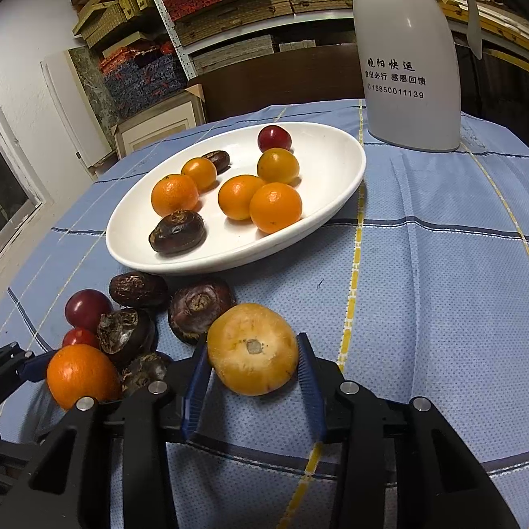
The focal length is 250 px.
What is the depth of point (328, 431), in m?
0.063
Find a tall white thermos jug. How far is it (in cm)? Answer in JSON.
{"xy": [412, 92], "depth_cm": 17.7}
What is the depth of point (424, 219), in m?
0.156
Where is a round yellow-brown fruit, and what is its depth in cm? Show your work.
Pixel: (252, 344)
Opposite edges: (226, 312), (279, 387)
Size in pixels = sqrt((279 - 226)^2 + (387 - 312)^2) = 92 px
Physical size: about 4.1 cm
Depth = focal length * physical size / size in pixels = 250 * 4.1 / 92 = 11.1 cm
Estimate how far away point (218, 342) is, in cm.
10.6
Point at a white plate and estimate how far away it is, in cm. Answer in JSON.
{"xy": [331, 156], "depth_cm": 22.0}
